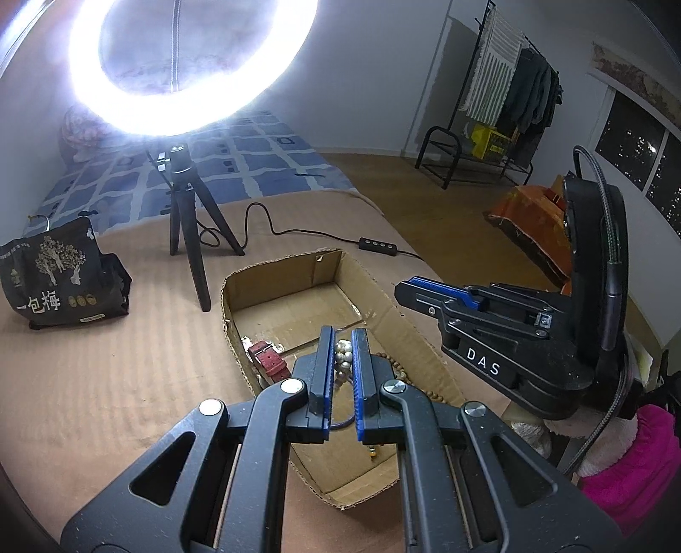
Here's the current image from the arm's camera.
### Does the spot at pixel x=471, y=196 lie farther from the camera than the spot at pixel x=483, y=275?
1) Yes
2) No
1

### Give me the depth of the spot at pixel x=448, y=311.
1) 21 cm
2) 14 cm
2

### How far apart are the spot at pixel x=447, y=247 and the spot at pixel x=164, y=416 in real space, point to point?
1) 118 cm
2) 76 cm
1

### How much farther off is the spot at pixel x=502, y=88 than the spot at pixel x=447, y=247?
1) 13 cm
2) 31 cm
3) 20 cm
3

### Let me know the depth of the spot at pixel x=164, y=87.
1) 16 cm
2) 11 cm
1

